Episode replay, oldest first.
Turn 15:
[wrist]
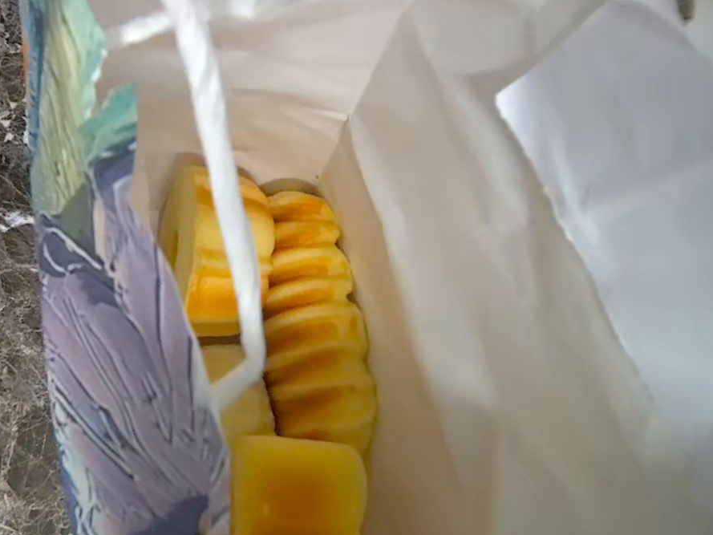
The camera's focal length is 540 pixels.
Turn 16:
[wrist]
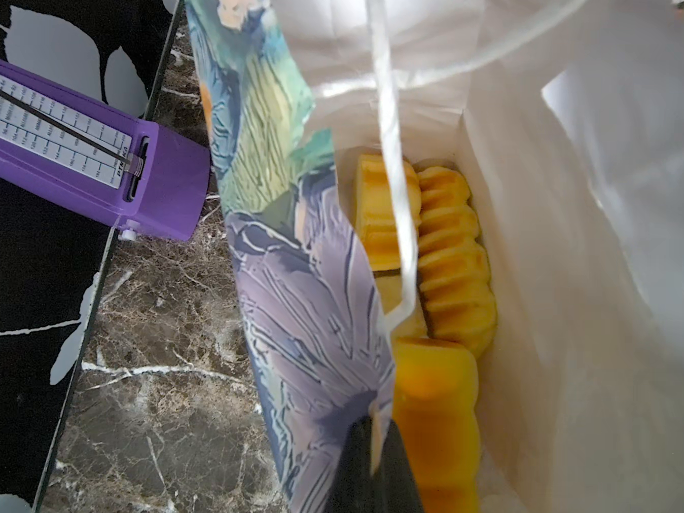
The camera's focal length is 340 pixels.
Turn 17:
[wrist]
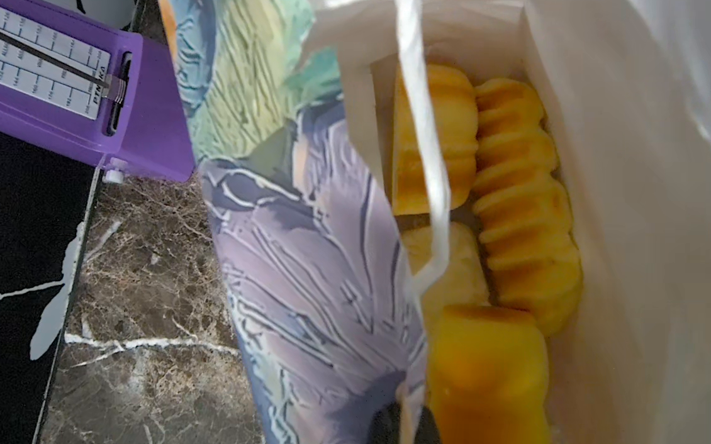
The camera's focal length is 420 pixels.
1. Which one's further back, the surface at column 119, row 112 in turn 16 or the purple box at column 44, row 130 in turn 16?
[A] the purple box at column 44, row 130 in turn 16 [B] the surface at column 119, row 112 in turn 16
B
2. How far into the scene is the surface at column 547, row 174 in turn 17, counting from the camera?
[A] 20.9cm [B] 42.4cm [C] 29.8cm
A
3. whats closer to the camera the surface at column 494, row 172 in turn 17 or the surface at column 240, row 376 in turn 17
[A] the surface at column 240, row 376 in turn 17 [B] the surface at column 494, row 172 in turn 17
B
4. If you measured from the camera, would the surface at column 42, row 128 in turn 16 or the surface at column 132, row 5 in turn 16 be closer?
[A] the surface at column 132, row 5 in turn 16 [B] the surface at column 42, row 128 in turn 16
B
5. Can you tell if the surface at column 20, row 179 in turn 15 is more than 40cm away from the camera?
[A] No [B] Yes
A
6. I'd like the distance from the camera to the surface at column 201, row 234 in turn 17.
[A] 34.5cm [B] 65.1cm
A
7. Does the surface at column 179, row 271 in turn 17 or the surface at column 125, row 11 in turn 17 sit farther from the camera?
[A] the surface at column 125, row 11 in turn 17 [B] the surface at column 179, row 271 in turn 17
A
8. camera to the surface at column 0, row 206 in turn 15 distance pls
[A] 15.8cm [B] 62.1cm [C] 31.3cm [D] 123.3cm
C
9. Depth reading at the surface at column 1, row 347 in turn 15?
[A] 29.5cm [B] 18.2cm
A
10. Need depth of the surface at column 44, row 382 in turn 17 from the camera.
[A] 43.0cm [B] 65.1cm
A
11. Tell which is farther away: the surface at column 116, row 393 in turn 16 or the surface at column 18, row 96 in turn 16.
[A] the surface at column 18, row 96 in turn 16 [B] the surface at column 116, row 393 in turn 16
B
